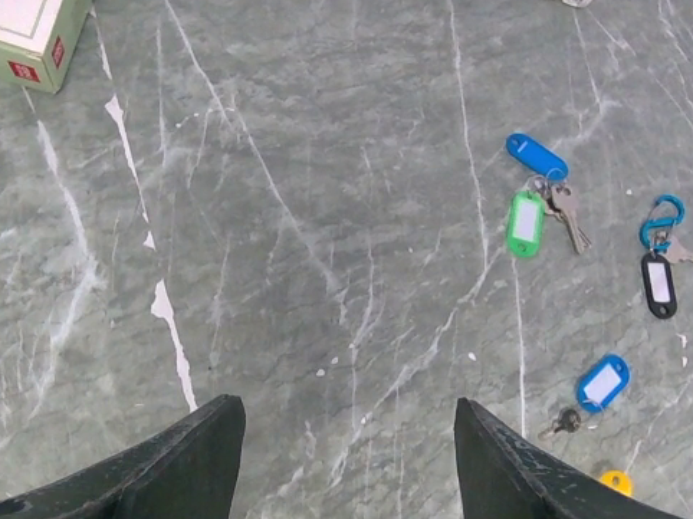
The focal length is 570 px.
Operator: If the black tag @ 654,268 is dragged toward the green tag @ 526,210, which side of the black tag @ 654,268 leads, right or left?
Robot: Left
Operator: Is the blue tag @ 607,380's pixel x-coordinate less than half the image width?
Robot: No
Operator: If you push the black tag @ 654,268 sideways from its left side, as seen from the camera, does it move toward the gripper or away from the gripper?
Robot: Away from the gripper
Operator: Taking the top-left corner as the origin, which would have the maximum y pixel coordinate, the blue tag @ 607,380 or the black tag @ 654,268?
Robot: The blue tag
